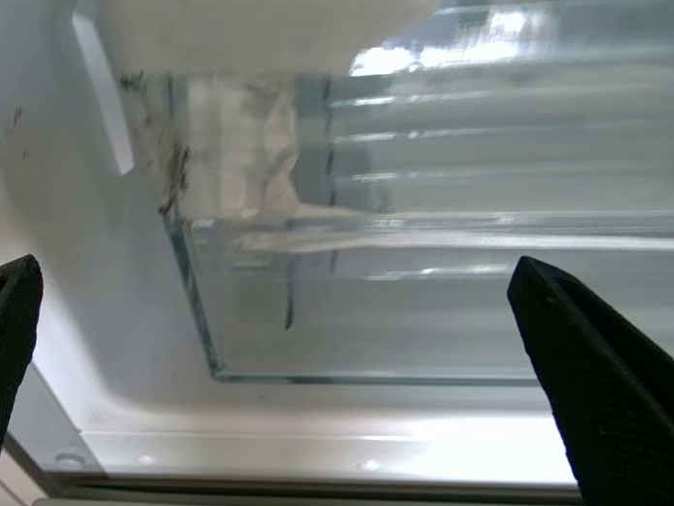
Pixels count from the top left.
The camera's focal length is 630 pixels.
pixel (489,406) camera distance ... 22.6 centimeters
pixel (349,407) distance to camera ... 22.4 centimeters
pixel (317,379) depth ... 22.7 centimeters
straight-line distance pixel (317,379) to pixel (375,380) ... 2.1 centimeters
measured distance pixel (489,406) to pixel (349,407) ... 4.8 centimeters
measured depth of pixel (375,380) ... 22.7 centimeters
